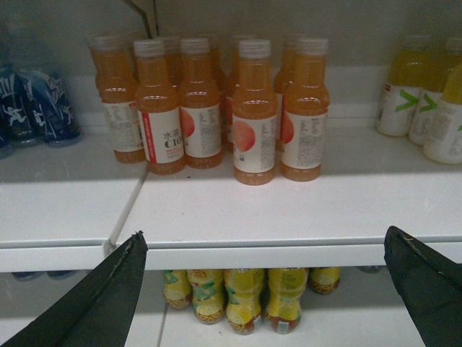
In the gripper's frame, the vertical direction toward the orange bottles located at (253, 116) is down.
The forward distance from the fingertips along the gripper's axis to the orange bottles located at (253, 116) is 298 millimetres.
